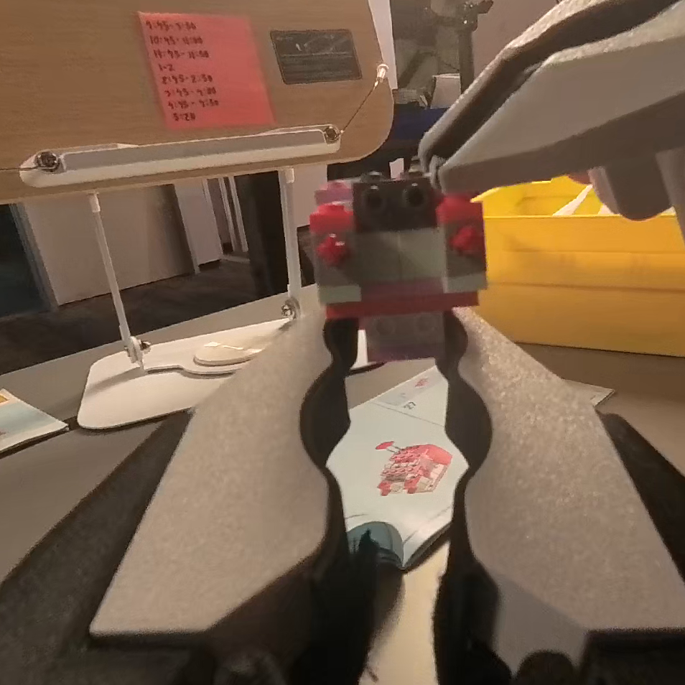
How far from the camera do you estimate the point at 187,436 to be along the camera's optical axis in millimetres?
93

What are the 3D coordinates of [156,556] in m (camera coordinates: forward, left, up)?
(0.074, 0.022, -0.026)

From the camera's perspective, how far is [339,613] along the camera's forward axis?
0.214m

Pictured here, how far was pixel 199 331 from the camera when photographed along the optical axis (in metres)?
0.583

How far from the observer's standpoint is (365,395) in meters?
0.391

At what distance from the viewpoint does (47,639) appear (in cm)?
6.5

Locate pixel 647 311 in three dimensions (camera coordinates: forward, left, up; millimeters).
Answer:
(373, -209, 20)

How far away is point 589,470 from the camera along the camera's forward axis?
0.080 meters

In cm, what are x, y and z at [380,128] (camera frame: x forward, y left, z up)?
(48.4, -3.6, 17.7)

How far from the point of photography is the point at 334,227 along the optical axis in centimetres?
10.8

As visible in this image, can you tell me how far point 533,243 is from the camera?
0.395 m

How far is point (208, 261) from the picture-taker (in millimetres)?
4444

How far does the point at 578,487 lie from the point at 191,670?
0.053 meters
